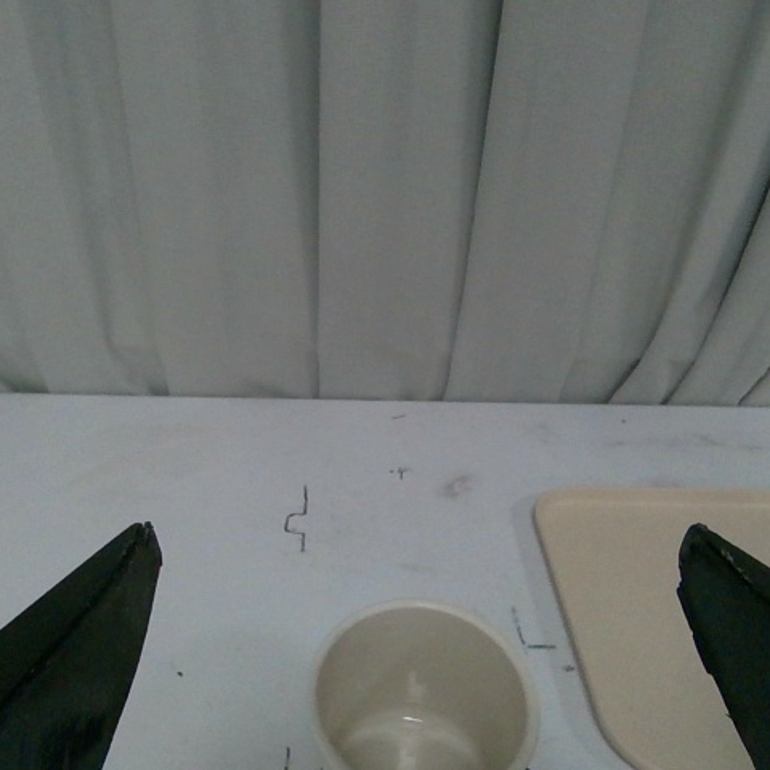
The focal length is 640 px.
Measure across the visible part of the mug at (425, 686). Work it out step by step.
Actual size ≈ 9.0 cm
Edge pixels: (315, 686), (528, 686)
Size in pixels = 528 - 315 = 213 px
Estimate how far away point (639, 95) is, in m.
0.441
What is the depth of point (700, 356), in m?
0.562
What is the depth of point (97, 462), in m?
0.529
